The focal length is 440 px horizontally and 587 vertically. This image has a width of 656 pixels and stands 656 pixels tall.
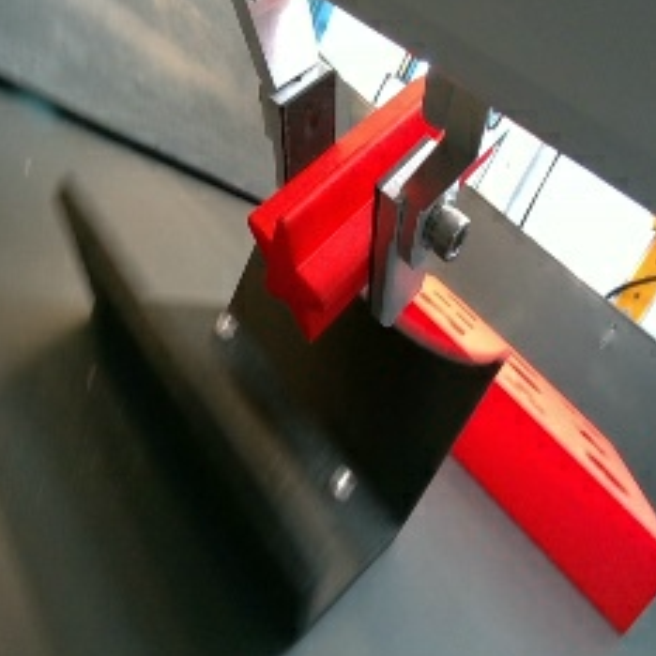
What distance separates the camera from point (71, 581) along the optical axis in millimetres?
97

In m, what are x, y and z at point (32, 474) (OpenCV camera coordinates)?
(-0.074, 0.028, 0.109)

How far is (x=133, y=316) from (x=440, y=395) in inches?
4.52

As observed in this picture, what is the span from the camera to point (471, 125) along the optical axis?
101mm

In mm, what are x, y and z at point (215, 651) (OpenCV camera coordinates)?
(-28, 60, 106)

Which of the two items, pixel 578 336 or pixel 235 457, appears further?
pixel 578 336

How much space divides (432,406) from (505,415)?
136 millimetres

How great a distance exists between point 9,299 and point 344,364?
0.126m

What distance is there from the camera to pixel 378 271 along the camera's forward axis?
12.6cm

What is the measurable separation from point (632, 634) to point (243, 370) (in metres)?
0.280

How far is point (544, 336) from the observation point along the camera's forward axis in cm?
54.7

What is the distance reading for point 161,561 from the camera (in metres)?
0.114

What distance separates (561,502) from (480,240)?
0.368 metres

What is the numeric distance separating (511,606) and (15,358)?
21.9cm

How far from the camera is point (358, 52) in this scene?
2843mm

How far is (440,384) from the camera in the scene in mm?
175

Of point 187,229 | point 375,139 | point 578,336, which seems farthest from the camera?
point 578,336

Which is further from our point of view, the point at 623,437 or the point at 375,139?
the point at 623,437

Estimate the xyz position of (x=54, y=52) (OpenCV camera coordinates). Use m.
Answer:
(-0.178, -0.135, 0.285)

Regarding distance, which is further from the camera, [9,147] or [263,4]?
[9,147]

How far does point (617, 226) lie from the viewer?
5.739 feet

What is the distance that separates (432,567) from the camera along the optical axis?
0.624 feet

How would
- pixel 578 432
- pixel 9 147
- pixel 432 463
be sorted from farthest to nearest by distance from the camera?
pixel 578 432
pixel 9 147
pixel 432 463
